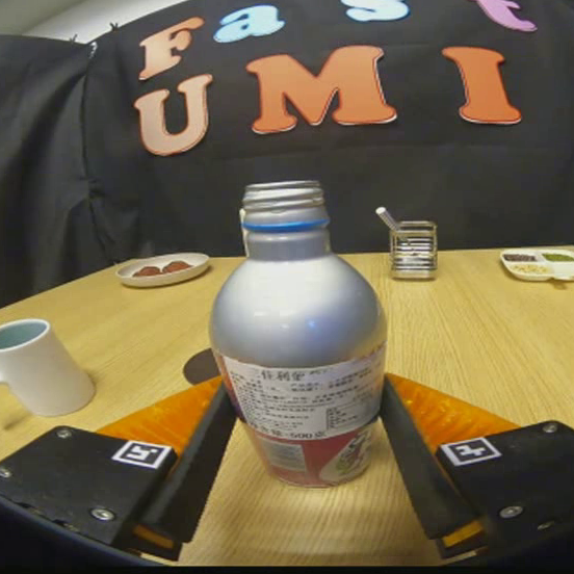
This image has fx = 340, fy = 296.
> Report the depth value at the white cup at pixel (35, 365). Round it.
about 21 centimetres
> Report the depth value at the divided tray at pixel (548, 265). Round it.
about 49 centimetres
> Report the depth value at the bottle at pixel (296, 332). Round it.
about 10 centimetres
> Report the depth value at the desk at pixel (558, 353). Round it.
about 25 centimetres
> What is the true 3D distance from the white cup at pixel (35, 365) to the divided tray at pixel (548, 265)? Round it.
about 72 centimetres
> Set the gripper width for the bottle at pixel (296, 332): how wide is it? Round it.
about 6 centimetres
